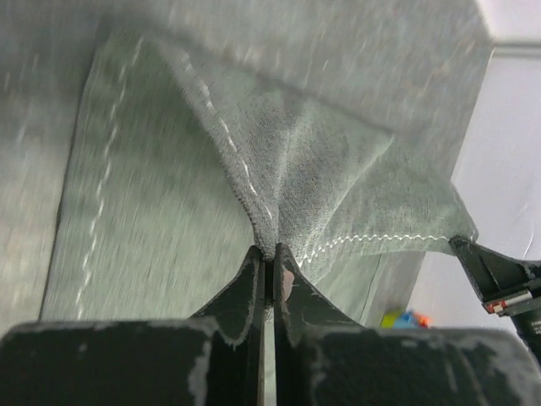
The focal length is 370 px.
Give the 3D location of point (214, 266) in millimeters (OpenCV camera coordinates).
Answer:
(-47, 53, 306)

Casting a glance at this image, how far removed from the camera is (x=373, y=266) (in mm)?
566

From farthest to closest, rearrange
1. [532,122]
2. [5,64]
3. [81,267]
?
[532,122] → [81,267] → [5,64]

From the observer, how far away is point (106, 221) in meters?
0.22

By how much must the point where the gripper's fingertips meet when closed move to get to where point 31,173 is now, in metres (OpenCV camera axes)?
(-0.122, -0.034, 0.038)

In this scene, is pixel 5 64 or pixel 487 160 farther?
pixel 487 160

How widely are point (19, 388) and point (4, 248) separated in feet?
0.64

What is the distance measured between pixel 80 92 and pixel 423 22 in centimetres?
42.7

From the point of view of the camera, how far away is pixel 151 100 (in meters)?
0.22

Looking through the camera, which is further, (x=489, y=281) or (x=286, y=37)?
(x=489, y=281)

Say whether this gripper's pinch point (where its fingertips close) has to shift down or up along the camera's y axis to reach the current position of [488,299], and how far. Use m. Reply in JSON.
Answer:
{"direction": "down", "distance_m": 0.096}

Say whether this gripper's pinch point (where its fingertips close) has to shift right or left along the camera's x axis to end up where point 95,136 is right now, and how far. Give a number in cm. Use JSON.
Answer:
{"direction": "left", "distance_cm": 9.8}

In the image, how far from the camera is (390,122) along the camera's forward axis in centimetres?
46.6

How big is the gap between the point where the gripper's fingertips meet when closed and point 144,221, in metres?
0.13

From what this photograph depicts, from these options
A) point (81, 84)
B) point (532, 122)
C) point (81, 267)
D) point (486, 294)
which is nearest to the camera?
point (81, 84)

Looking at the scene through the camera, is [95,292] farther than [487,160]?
No

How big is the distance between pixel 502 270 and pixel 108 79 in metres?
0.47

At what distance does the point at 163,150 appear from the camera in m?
0.24

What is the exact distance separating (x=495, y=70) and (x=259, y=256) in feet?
2.70

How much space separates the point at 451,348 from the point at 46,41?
8.26 inches

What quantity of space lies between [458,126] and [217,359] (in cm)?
75.8

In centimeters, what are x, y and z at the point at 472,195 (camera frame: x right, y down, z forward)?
(41.7, -1.5, 74.8)

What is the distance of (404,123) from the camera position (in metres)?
0.50

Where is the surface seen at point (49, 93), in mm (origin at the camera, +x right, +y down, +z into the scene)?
(-110, -55, 182)

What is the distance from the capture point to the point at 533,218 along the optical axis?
682mm

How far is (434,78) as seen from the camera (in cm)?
53.3

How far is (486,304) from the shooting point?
42.9 centimetres
